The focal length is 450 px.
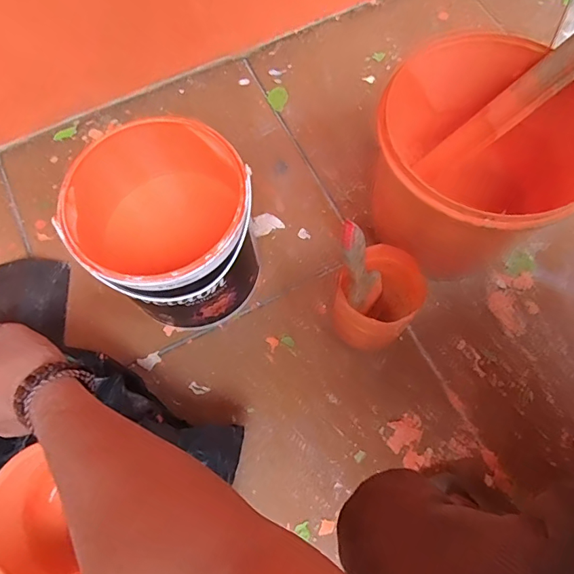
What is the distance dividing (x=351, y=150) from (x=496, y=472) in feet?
1.502

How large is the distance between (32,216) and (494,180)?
0.641 metres

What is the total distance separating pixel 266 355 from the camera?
557 mm

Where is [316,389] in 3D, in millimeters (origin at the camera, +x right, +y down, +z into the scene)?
(35, 123, 543)

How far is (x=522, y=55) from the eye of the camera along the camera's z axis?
1.586ft

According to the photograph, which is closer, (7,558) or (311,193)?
(7,558)

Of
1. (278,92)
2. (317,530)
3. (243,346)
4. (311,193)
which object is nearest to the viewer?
(317,530)

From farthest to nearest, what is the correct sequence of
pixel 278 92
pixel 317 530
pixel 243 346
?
pixel 278 92
pixel 243 346
pixel 317 530

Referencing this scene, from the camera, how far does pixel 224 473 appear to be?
1.487ft

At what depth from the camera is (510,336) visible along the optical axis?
562 mm

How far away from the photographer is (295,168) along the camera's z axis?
65.1 cm

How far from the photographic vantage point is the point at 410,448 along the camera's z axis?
1.698ft

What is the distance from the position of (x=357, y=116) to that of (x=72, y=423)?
585mm

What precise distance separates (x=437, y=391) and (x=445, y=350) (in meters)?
0.051

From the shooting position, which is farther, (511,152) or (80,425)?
(511,152)

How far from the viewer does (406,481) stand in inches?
9.20

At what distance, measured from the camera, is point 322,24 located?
2.460 feet

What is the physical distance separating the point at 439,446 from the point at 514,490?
0.090 m

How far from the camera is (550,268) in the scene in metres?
0.593

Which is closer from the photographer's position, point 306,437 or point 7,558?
point 7,558

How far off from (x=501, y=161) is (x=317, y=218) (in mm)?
247

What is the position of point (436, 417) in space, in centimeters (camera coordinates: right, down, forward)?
(17.5, 15.3, 53.0)

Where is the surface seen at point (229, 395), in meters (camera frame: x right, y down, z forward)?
(-0.069, 0.130, 0.541)
